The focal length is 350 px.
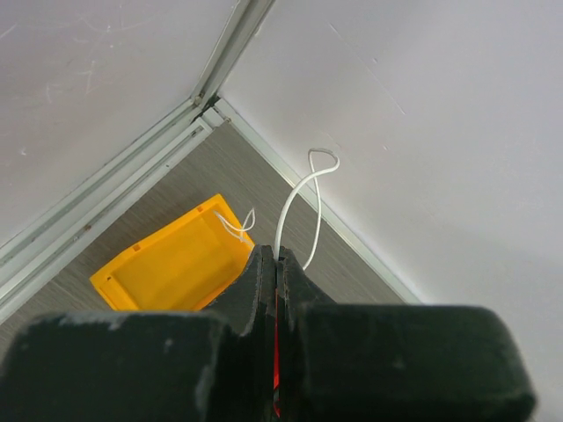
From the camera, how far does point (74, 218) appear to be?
453 millimetres

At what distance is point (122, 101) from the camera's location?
1.199ft

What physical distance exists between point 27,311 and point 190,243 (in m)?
0.203

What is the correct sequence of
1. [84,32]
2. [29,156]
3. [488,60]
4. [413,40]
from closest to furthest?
[84,32] → [29,156] → [488,60] → [413,40]

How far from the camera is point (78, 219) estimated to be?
453 mm

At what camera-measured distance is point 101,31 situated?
0.768 ft

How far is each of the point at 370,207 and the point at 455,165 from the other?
0.174 meters

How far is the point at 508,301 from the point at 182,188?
0.559m

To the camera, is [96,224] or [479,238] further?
[479,238]

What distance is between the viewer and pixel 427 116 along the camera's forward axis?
42.0 centimetres

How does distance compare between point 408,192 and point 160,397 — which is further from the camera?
point 408,192

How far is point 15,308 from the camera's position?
38.3 cm

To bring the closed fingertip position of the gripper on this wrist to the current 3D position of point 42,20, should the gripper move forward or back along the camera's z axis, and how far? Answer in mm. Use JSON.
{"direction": "forward", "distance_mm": 36}

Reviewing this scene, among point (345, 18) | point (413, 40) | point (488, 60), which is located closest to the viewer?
point (488, 60)

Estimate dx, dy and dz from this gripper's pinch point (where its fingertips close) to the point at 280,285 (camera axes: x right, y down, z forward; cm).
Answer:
(0.3, 0.3, -4.8)

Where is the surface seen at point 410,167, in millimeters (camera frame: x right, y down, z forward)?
(182, -64, 489)

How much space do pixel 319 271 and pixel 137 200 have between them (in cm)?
31.2

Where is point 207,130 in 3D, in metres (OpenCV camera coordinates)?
(-0.123, -0.135, 0.565)

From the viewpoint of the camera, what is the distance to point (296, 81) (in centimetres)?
49.0

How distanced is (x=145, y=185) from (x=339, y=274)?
35.2cm

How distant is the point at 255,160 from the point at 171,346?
22.19 inches

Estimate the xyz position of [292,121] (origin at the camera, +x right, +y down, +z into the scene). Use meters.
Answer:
(0.016, -0.146, 0.553)

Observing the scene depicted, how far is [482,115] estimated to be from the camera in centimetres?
38.2

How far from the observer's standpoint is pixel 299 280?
0.104m

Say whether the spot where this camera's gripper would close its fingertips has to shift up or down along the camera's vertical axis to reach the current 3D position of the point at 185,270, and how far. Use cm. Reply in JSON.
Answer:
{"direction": "down", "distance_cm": 6.2}

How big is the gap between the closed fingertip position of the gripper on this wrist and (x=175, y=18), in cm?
26.6

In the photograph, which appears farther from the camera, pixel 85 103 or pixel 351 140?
pixel 351 140
